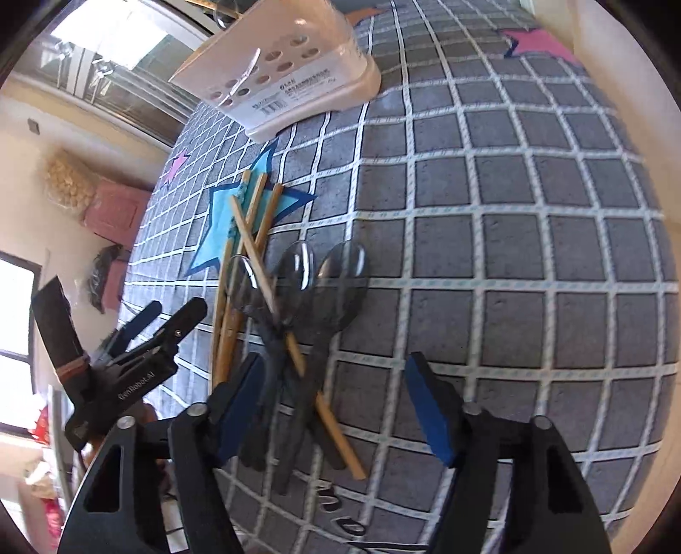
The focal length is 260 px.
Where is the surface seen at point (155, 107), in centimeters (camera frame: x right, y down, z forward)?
(-62.9, -65.3, 58.9)

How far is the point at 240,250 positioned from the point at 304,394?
12.4 centimetres

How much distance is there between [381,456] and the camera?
121mm

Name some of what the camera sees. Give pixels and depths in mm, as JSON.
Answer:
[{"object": "beige utensil holder", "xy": [289, 72], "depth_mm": 156}]

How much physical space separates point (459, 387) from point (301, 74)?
24.6cm

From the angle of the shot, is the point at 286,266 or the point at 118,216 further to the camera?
the point at 118,216

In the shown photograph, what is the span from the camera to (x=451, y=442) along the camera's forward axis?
62 millimetres

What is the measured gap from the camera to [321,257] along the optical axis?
170 millimetres

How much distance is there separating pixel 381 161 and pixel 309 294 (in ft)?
0.340

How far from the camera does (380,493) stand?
0.115m

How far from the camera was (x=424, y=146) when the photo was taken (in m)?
0.147

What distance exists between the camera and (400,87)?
168 mm

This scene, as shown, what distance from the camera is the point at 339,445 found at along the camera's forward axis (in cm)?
13.1

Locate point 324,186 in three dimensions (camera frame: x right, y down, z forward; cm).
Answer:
(-0.7, -7.9, 18.5)

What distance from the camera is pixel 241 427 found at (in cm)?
8.0

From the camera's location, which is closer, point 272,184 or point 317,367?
point 317,367

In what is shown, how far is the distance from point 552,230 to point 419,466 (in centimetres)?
14.2

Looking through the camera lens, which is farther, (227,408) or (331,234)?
(331,234)
